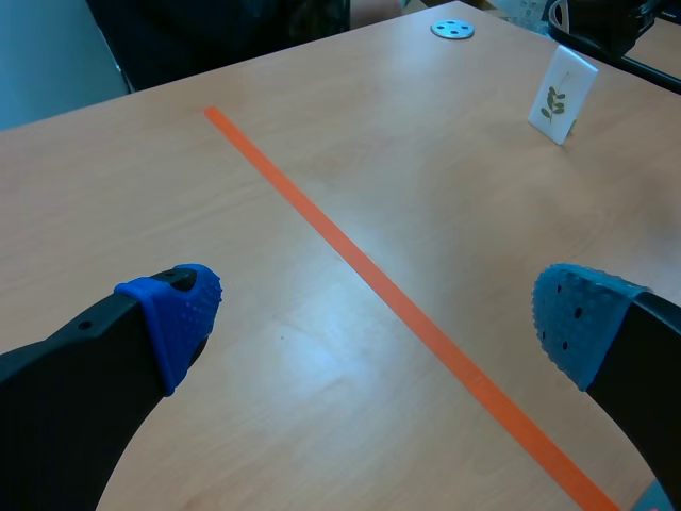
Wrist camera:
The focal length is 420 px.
I need to know: is the point at (269,293) over 70 centimeters from the camera? Reply YES or NO.
=> NO.
How far would I have to move to get from the point at (525,154) to the point at (130,484) in a straight line?
=> 48.5 centimeters.
Which sits closer to the camera, the point at (76,375) or the point at (130,484), in this frame?
=> The point at (76,375).
